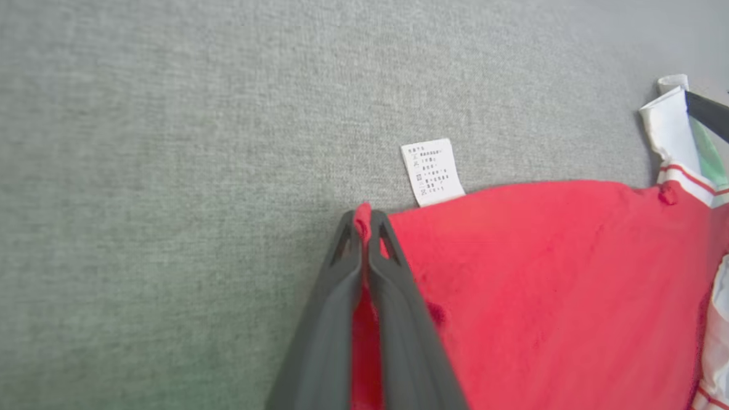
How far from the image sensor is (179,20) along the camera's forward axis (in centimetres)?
10.4

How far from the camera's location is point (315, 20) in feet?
0.406

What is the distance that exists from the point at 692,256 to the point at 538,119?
0.581 ft

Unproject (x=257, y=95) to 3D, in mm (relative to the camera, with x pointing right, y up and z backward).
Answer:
(-39, 40, -109)

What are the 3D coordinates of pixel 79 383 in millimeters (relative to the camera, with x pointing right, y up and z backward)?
(-77, -49, -80)

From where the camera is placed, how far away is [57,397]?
0.257 feet

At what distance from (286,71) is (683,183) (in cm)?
28.1

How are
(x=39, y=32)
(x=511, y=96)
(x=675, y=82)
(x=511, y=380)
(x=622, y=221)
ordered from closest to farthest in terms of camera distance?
(x=39, y=32) < (x=511, y=380) < (x=511, y=96) < (x=622, y=221) < (x=675, y=82)

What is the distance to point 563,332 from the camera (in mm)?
147

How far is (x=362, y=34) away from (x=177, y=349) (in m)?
0.136

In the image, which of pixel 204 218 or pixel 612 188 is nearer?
pixel 204 218

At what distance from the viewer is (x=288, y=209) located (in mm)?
106

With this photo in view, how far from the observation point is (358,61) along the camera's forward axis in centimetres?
12.7

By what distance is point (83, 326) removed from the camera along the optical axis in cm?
8.2

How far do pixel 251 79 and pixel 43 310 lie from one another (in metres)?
0.091

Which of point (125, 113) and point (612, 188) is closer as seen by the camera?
point (125, 113)

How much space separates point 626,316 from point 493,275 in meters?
0.111

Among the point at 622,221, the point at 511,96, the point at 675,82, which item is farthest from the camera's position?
the point at 675,82

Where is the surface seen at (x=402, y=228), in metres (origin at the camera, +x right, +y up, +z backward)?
(0.015, -0.009, -0.119)

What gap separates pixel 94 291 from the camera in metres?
0.084

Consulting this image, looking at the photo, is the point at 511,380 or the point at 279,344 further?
the point at 511,380

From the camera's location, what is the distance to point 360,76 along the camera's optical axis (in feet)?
0.413

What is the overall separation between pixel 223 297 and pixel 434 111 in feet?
0.367
